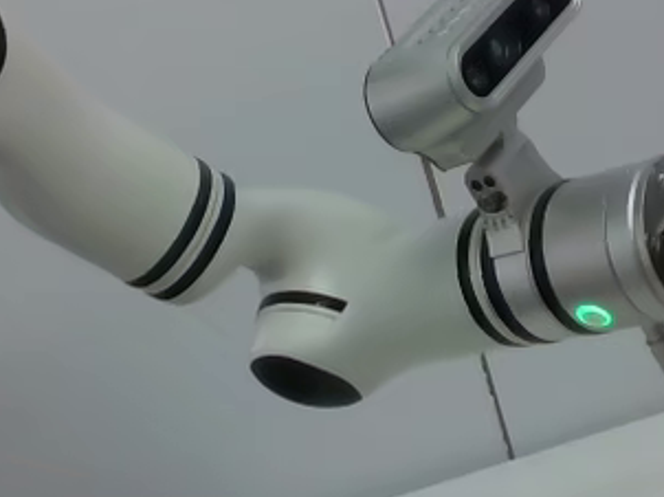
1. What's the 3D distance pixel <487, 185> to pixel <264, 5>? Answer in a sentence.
The distance of pixel <487, 185> from pixel <264, 5> is about 38.0 cm.
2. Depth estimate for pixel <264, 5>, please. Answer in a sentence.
The z-distance from the camera to pixel <264, 5> is 85.3 cm.
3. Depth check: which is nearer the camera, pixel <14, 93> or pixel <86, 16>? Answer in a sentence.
Comparing how far pixel <14, 93> and pixel <86, 16> are from the camera, the nearer is pixel <14, 93>.
